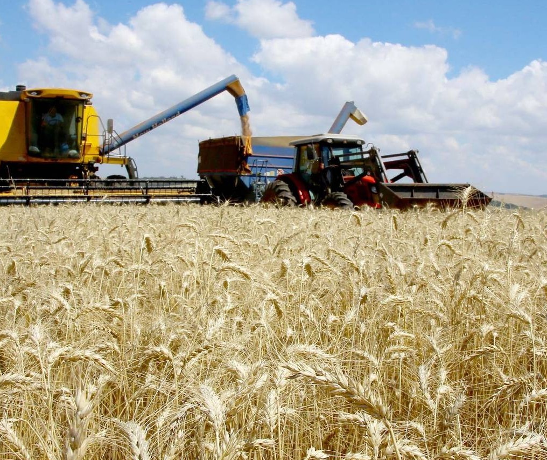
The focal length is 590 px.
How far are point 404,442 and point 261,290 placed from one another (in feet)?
5.29

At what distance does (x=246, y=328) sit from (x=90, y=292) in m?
0.84

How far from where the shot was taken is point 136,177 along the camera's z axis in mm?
17548

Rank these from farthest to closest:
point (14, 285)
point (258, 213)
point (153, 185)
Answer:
point (153, 185) → point (258, 213) → point (14, 285)

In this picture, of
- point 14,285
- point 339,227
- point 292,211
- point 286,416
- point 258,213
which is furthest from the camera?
point 292,211

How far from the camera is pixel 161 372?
6.49ft

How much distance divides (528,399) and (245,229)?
167 inches

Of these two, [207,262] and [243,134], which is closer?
[207,262]

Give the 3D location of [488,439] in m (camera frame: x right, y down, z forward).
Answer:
(0.68, 0.66, 1.91)

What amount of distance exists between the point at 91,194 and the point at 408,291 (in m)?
11.3

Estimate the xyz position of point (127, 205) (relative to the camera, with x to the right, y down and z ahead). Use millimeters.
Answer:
(-3237, -550, 12841)

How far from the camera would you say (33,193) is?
44.2ft

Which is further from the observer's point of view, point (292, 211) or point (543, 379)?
point (292, 211)

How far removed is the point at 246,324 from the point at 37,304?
85 cm

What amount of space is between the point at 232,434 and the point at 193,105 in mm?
21663

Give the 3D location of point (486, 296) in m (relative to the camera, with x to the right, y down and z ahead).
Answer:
(1.00, 0.31, 2.80)

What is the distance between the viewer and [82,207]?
401 inches

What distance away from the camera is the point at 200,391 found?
1.21 m

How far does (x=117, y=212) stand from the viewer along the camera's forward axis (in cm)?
851

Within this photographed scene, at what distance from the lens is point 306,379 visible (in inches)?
46.3

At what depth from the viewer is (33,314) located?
8.42ft

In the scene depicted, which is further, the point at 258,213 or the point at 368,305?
the point at 258,213

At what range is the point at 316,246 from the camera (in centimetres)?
438
